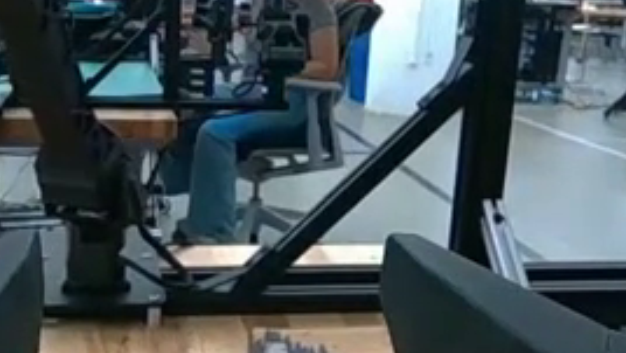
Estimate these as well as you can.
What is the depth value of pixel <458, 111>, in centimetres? 74 cm
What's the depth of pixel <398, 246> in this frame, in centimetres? 11 cm
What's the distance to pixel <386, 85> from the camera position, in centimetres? 504 cm
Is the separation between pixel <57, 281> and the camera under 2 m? yep
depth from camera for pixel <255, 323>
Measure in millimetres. 696 mm
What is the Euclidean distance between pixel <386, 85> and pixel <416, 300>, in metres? 5.00 m
